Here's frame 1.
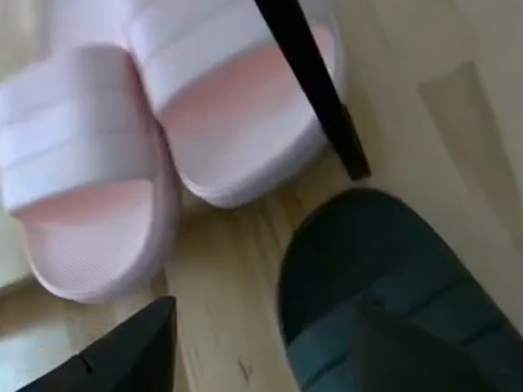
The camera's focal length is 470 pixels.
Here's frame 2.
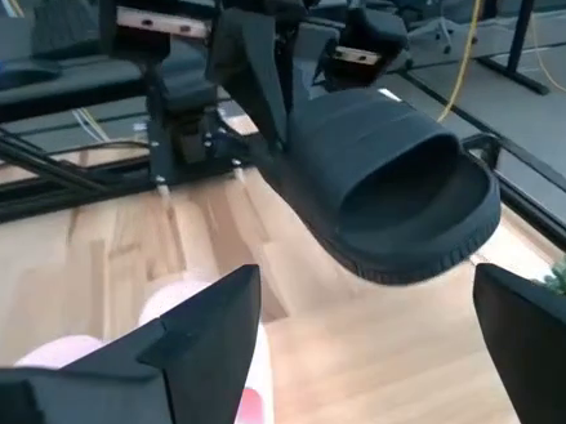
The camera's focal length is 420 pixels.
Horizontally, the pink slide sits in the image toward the left.
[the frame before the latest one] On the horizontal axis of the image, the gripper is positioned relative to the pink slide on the right.
